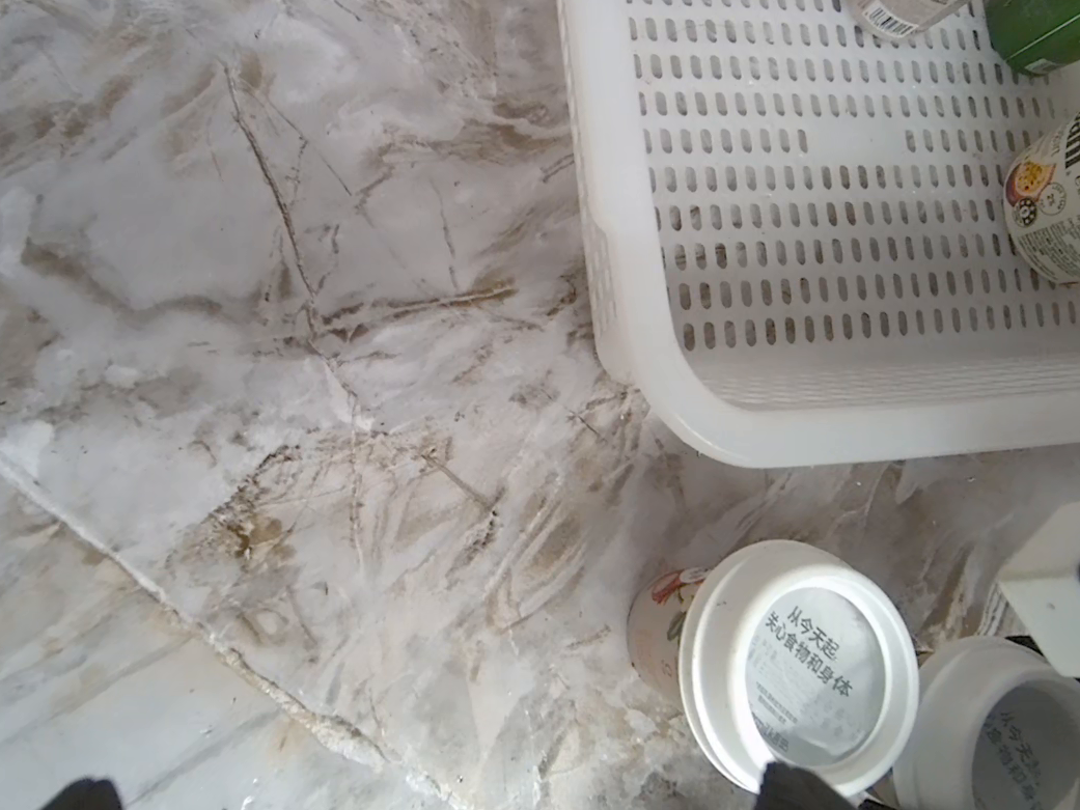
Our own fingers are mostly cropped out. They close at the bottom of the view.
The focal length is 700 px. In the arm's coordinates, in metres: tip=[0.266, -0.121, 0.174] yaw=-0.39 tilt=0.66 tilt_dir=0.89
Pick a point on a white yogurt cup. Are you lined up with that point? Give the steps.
White yogurt cup: at (775, 641)
Where the gripper would land, going straight down: (348, 632)
Offset right in the picture ≈ 0.119 m
Offset up in the picture ≈ 0.002 m
Picture right, in the arm's axes = (cos(yaw), sin(yaw)) = (cos(-0.39), sin(-0.39)) = (0.925, -0.380)
Picture up, in the arm's axes = (-sin(yaw), cos(yaw)) = (0.380, 0.925)
Move = offset right * picture right + offset up * picture up = 0.119 * (0.925, -0.380) + 0.002 * (0.380, 0.925) = (0.111, -0.043) m
Goal = tip + move = (0.266, -0.121) + (0.111, -0.043) = (0.377, -0.164) m
Length of the move = sqrt(0.111^2 + (-0.043)^2) = 0.119 m
Lined up (within 0.02 m)? 0.119 >= 0.02, so no
